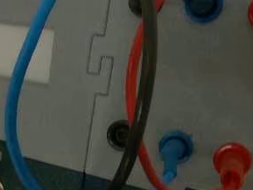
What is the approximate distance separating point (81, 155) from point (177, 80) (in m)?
0.055

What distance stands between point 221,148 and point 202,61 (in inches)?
1.38

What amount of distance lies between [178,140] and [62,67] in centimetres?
6.1

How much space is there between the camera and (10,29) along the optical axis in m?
0.176

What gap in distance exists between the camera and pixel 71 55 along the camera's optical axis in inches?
6.62

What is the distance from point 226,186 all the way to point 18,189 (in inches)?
4.16

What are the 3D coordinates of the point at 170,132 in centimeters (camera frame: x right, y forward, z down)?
(1.7, 15.5, 1.6)

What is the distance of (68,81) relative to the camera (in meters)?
0.169

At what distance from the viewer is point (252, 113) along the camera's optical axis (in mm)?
148

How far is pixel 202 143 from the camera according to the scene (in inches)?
6.06

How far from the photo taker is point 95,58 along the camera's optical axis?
165mm

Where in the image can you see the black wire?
[150, 78]

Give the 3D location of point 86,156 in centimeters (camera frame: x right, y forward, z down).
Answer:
(-1.9, 16.8, 2.8)

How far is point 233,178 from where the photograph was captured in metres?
0.122

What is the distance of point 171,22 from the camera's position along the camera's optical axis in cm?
15.5
